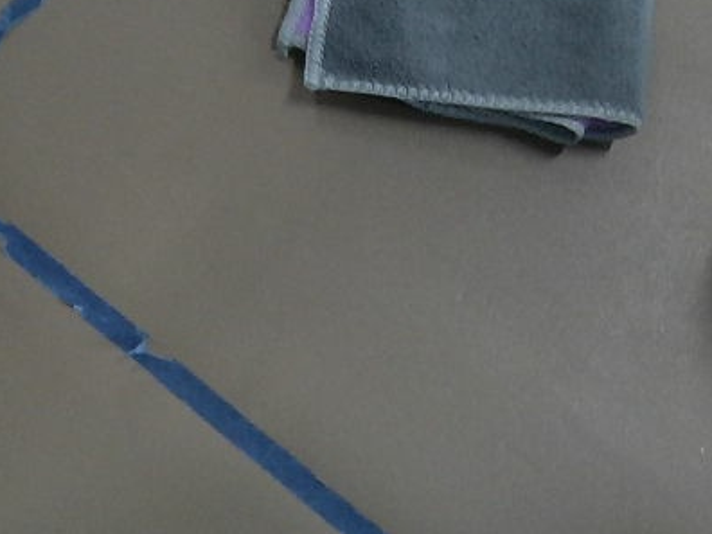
From the camera, how far is the spot at pixel <398, 261>? -> 12.2 inches.
Does the gap between the lens and the spot at pixel <119, 196> exceed 7.5 inches? Answer yes or no. -> Yes.
Can you measure the spot at pixel <89, 198> to the spot at pixel <534, 488>? -> 7.5 inches.
Less than 5 inches between the lens and the spot at pixel <243, 396>? Answer yes or no. -> No.
For this image, determine the depth of the spot at pixel <356, 471>. -> 11.4 inches.
